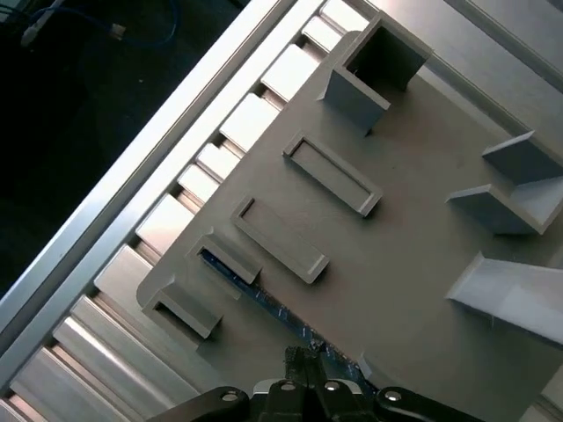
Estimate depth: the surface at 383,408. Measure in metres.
about 0.101 metres

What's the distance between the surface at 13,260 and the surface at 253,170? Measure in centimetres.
about 117.0 centimetres

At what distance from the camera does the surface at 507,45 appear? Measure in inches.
about 8.3 inches

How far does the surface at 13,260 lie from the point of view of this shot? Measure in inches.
about 41.2 inches

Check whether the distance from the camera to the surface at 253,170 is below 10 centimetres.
no

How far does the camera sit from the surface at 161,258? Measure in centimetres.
about 20.3 centimetres

